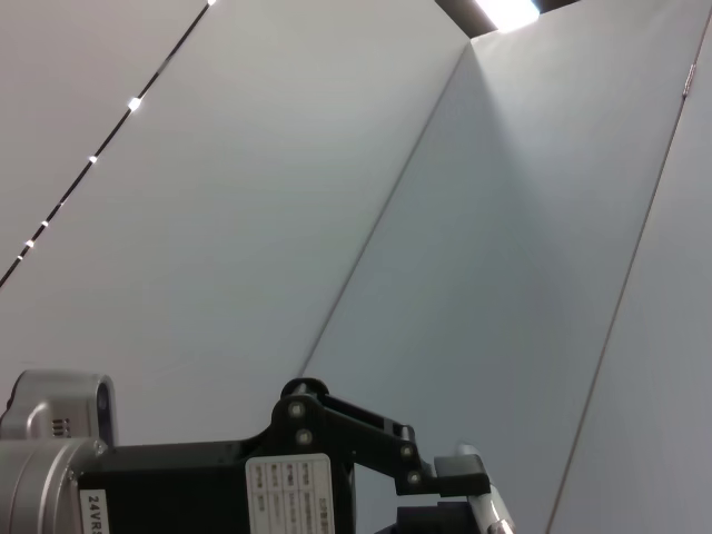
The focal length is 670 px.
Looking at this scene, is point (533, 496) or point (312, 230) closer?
point (533, 496)

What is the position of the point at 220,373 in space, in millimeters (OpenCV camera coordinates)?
(-172, 126, 812)

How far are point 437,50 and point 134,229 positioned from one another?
0.555m

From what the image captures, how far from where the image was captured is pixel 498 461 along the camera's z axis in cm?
60.3

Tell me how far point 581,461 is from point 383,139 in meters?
0.569

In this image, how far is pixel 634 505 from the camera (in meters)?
0.504

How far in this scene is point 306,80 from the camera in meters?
0.916

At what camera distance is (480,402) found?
65.6cm

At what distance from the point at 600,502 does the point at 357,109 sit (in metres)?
0.626

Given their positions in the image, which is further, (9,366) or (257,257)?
(257,257)

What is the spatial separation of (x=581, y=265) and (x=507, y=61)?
419mm

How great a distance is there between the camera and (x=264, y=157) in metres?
0.871

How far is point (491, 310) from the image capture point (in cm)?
71.5

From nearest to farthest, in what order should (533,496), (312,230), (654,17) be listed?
1. (533,496)
2. (654,17)
3. (312,230)

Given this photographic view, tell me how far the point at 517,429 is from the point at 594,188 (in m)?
0.269

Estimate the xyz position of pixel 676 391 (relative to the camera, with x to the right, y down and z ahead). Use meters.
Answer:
(0.246, 0.096, 0.533)

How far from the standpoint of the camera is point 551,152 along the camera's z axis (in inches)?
31.01

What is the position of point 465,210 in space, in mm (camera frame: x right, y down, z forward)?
(128, -72, 844)

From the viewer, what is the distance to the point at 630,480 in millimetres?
518

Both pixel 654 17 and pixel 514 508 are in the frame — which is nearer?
pixel 514 508

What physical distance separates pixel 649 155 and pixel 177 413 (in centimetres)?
58.1

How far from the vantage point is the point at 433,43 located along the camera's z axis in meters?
1.048

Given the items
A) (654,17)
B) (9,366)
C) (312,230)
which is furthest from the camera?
(312,230)
